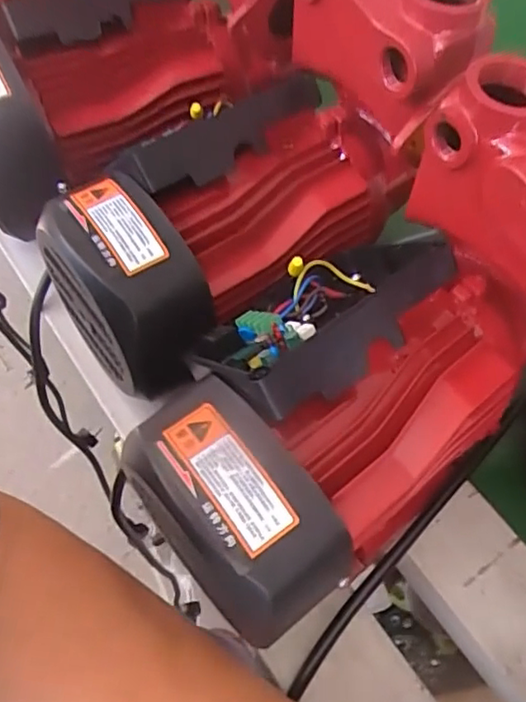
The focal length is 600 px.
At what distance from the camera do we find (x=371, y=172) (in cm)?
37.8

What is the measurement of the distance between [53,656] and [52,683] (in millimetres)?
11

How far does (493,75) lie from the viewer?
0.254m

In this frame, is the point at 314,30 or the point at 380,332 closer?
the point at 380,332

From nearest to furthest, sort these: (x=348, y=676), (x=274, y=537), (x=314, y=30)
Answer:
(x=274, y=537) → (x=348, y=676) → (x=314, y=30)

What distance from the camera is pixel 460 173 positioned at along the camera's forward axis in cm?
27.2

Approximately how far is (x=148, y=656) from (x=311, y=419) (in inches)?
5.48

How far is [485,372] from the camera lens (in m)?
0.290

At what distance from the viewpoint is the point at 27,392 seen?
1.260m

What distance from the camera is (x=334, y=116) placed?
0.355 meters

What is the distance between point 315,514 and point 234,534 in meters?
0.036

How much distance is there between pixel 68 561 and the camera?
331 millimetres

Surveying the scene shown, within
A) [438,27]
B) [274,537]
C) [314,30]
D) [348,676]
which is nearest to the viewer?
[274,537]

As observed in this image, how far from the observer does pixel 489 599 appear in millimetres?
339

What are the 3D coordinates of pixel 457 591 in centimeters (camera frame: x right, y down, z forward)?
(11.3, 14.0, 34.1)

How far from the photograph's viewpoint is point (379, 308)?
11.11 inches

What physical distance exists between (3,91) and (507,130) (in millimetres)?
291

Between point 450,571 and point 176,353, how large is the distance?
0.204m

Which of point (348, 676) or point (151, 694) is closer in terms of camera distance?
point (151, 694)

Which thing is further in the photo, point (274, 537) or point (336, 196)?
point (336, 196)

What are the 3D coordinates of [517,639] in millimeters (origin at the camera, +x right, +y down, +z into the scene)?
(144, 163, 329)

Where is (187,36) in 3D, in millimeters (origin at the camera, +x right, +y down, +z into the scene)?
(-52, -217, 423)

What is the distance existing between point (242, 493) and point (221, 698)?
4.06 inches
